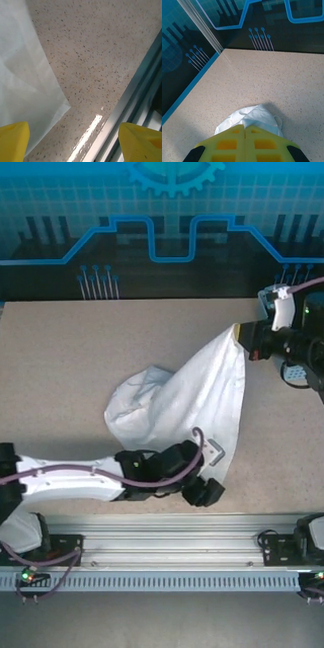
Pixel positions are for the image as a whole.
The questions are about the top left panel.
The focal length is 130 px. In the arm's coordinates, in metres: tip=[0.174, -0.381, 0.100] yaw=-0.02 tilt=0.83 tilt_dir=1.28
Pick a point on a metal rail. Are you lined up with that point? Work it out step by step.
Metal rail: pixel (153, 74)
Where the gripper would land, going straight down: (56, 126)
Gap right in the picture ≈ 0.170 m
Gap up in the picture ≈ 0.089 m
Picture right, in the arm's axes = (cos(yaw), sin(yaw)) = (cos(-0.02), sin(-0.02)) = (1.000, -0.020)
Picture up, in the arm's axes = (-sin(yaw), cos(yaw)) = (0.020, 1.000)
Move = gap right × picture right + gap up × picture up = 0.170 × (1.000, -0.020) + 0.089 × (0.020, 1.000) = (0.172, 0.086) m
Target = tip + move = (0.174, -0.381) + (0.172, 0.086) = (0.346, -0.295) m
Distance to move = √(0.172² + 0.086²) = 0.192 m
Lined up (within 0.02 m)? 0.192 ≥ 0.02, so no
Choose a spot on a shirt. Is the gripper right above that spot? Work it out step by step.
Shirt: pixel (1, 67)
Where the gripper would land, going straight down: (56, 126)
Gap right in the picture ≈ -0.076 m
Gap up in the picture ≈ 0.073 m
Picture right, in the arm's axes = (cos(yaw), sin(yaw)) = (cos(-0.02), sin(-0.02)) = (1.000, -0.020)
Picture up, in the arm's axes = (-sin(yaw), cos(yaw)) = (0.020, 1.000)
Move = gap right × picture right + gap up × picture up = -0.076 × (1.000, -0.020) + 0.073 × (0.020, 1.000) = (-0.075, 0.075) m
Target = tip + move = (0.174, -0.381) + (-0.075, 0.075) = (0.099, -0.306) m
Distance to move = √((-0.075)² + 0.075²) = 0.106 m
Lined up (within 0.02 m)? 0.106 ≥ 0.02, so no
